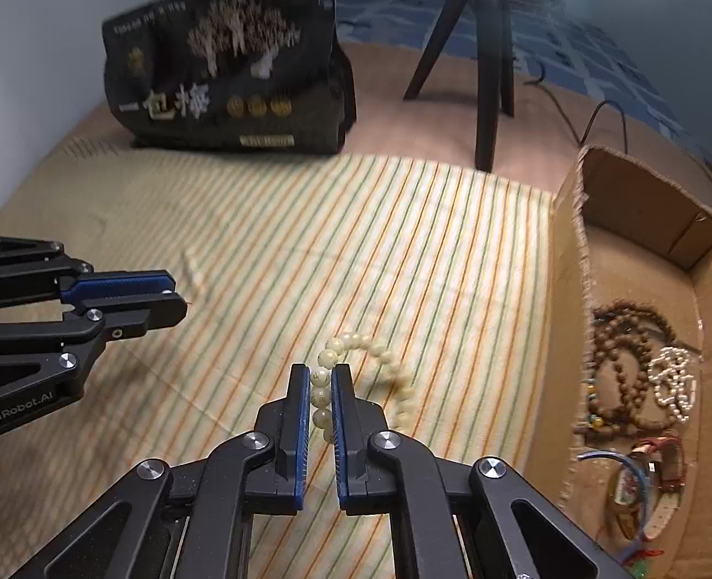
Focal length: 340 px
What's the z-distance of the spot at pixel (544, 452) from the camera?
A: 117 mm
B: 183 mm
A: 117 mm
Now determine: the spot at pixel (188, 384) or the spot at pixel (122, 245), which is farther from the camera?
A: the spot at pixel (188, 384)
B: the spot at pixel (122, 245)
B: the spot at pixel (122, 245)
What distance is the spot at pixel (444, 235) from the camera at?
A: 101 mm
B: 917 mm
C: 210 mm
D: 439 mm
C: 210 mm
Checking: how far is the spot at pixel (258, 237) from my camera right now?
A: 1169 mm
B: 664 mm
C: 215 mm
D: 378 mm
C: 215 mm
